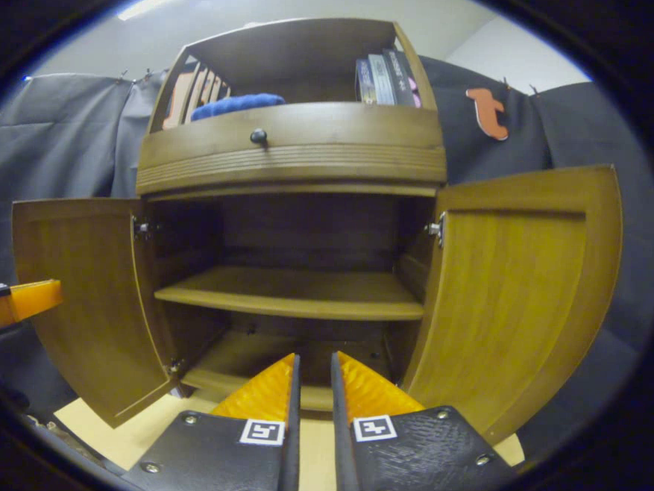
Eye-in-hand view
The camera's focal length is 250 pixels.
depth of the point at 394,107 31.6 centimeters
What is the distance between the camera and the point at 453,400? 20.7 centimeters
How far is the black knob at 259,136 located from the point at 444,195? 28.5 centimeters
how far is it the point at 453,400 to the point at 321,144 43.4 centimeters
Depth of the black knob at 259,136 from the viewer? 31.0 centimeters
What's the distance to the point at 321,144 from the camera position? 32.3 centimeters
Find the depth of the point at 268,293. 44.0 centimeters
distance camera the point at 429,237 37.8 centimeters
